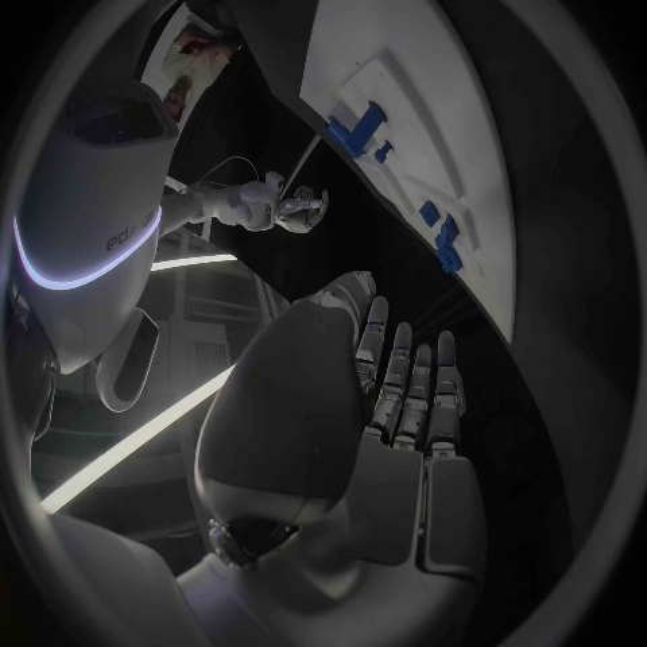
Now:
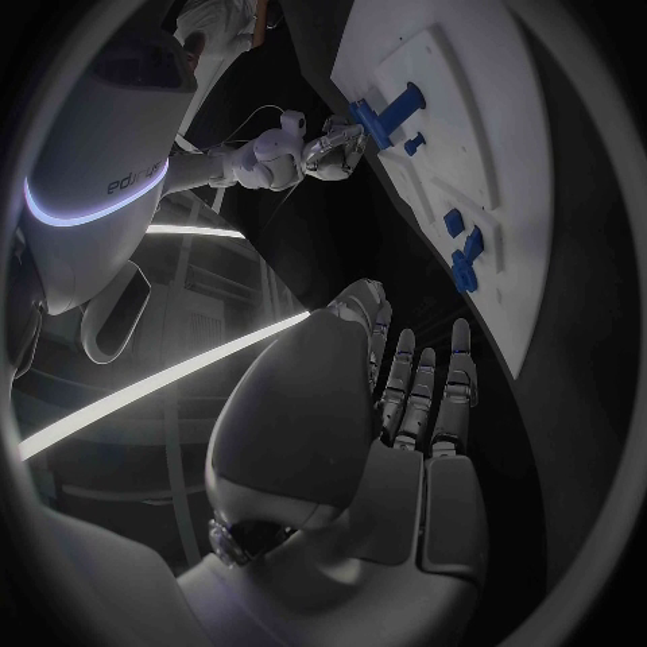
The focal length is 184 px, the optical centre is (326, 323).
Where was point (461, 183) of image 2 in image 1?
[429, 180]
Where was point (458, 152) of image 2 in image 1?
[422, 155]
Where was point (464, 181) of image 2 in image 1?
[431, 177]
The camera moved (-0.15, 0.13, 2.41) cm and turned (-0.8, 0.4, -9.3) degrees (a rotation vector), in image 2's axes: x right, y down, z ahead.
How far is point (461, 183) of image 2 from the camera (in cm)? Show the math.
Match in image 1: (429, 180)
Lens distortion: too large to triangulate
Depth by eye ~ 11.7 cm
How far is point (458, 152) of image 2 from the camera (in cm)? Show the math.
Match in image 1: (422, 155)
Lens distortion: too large to triangulate
Depth by eye ~ 9.2 cm
